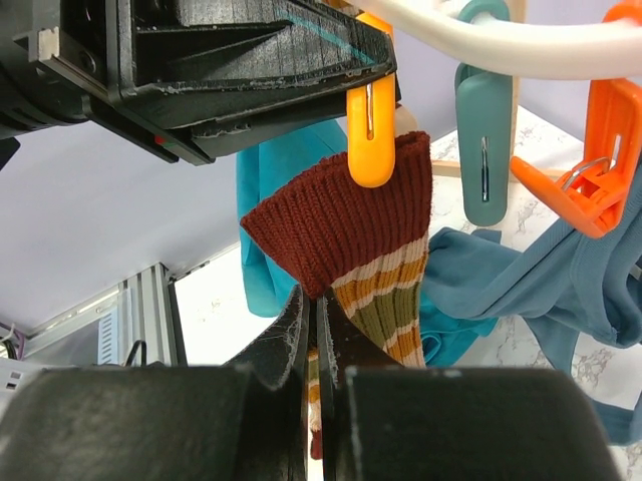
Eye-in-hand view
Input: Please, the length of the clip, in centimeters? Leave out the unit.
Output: 3.2
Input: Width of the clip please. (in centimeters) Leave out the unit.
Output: 1.4
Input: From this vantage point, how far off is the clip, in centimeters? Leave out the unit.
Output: 11.9
